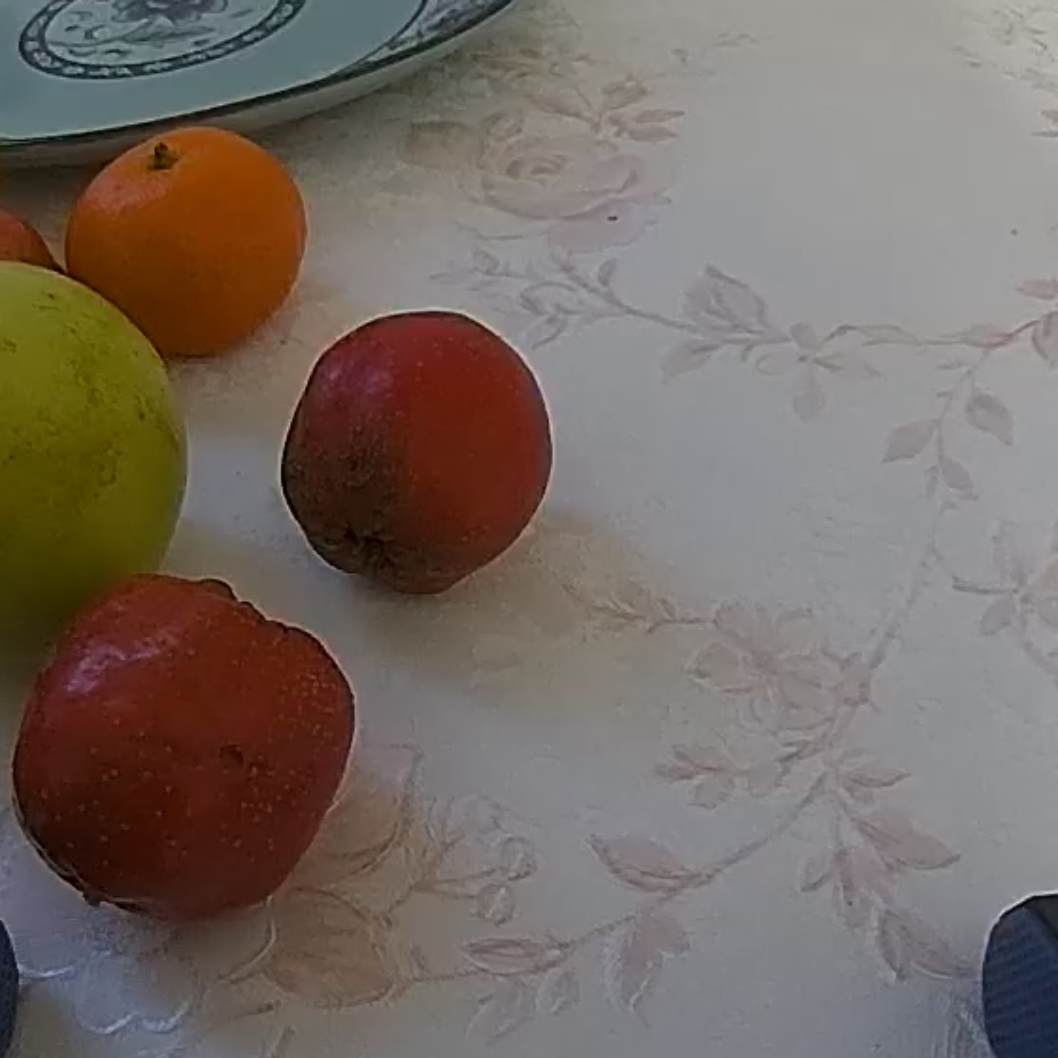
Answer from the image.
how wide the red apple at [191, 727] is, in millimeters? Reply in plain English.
Best guess: 30 millimeters.
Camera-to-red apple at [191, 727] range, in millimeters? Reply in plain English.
About 102 millimeters.
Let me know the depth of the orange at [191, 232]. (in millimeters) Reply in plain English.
Depth: 156 millimeters.
